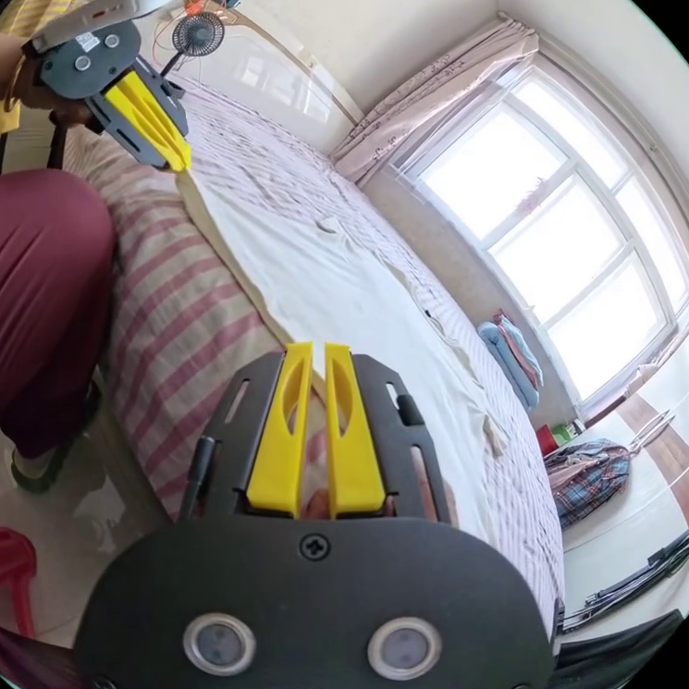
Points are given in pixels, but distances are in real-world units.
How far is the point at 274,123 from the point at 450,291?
201.5 cm

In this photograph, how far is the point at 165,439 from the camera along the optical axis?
0.721 ft

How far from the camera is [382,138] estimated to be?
6.375ft

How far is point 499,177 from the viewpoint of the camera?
2026mm

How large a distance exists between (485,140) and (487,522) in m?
3.09

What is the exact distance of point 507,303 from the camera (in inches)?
83.72

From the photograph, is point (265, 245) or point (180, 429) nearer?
point (180, 429)

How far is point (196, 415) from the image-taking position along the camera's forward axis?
0.652ft

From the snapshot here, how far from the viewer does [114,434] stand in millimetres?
521

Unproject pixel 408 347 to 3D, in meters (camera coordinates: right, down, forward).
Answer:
(0.121, 0.005, 0.483)

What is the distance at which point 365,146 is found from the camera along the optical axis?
2.00 meters

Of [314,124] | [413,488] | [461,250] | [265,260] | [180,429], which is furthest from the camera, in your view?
[461,250]

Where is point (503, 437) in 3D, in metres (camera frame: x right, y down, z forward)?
(0.470, 0.266, 0.657)

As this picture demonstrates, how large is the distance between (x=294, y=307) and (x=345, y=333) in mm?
80

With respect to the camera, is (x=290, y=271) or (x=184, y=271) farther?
(x=290, y=271)

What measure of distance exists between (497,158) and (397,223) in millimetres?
1295

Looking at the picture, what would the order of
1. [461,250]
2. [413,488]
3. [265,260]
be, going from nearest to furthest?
[413,488]
[265,260]
[461,250]

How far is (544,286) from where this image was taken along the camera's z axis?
2132 millimetres

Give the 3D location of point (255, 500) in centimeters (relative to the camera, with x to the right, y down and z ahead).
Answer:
(-2.2, 4.0, 5.6)

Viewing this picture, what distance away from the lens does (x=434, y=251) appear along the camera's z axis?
226.9 centimetres

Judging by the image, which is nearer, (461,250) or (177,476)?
(177,476)

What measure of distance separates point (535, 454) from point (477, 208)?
88.53 inches

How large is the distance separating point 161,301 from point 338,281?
28.6cm
